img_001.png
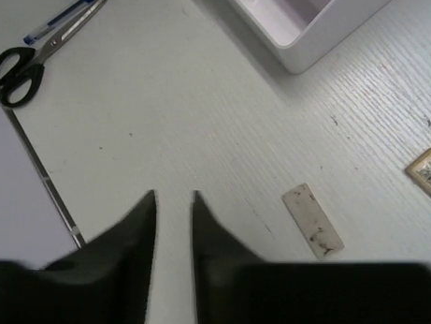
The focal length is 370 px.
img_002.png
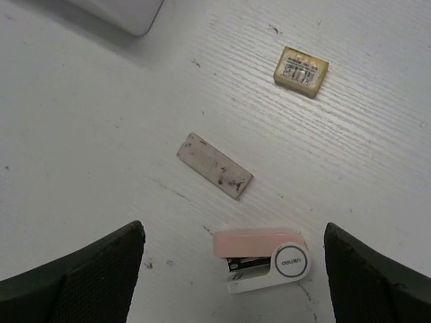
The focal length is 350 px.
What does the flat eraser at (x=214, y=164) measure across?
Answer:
2.1 cm
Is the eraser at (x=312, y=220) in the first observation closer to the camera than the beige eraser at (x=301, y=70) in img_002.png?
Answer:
no
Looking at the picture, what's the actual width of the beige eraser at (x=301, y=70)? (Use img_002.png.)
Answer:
3.2 cm
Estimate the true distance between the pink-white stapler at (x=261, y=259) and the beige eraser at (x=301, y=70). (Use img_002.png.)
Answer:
12.9 cm
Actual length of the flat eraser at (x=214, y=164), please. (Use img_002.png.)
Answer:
5.5 cm
